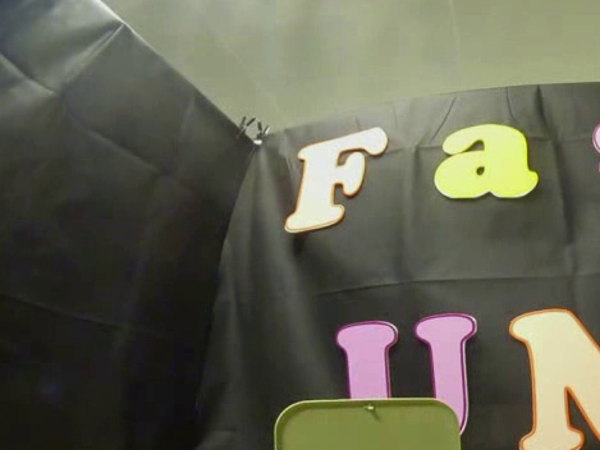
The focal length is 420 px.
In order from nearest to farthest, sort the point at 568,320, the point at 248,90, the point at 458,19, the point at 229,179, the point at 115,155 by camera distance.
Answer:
the point at 568,320 < the point at 115,155 < the point at 229,179 < the point at 458,19 < the point at 248,90

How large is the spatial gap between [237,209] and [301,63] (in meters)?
1.39

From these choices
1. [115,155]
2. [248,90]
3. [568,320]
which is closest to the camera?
[568,320]

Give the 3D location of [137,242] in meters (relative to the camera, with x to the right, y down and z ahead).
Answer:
(-0.337, 0.020, 0.801)

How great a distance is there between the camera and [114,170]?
772mm

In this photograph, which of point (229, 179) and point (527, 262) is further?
point (229, 179)

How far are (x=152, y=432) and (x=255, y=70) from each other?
2.07 m

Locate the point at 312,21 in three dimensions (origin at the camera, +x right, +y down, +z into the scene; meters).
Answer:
(-0.043, -1.205, 1.901)

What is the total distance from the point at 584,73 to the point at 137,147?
2298mm

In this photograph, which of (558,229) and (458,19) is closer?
(558,229)

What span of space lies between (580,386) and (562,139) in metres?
0.61

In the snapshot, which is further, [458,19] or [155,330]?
[458,19]

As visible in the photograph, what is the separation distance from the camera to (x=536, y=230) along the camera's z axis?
68.2 cm

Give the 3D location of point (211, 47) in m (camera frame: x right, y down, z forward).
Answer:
(-0.565, -1.112, 2.046)

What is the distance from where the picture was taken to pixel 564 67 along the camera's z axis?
6.062 feet

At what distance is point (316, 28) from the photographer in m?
1.93

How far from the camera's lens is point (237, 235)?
3.489 ft

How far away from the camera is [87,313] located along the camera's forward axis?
0.66 meters

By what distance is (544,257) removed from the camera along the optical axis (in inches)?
25.45

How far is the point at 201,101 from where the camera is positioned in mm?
1041

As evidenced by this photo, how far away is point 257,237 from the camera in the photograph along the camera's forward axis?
3.364 ft

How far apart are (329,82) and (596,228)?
1897mm

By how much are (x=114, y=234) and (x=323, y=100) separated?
1.78 m
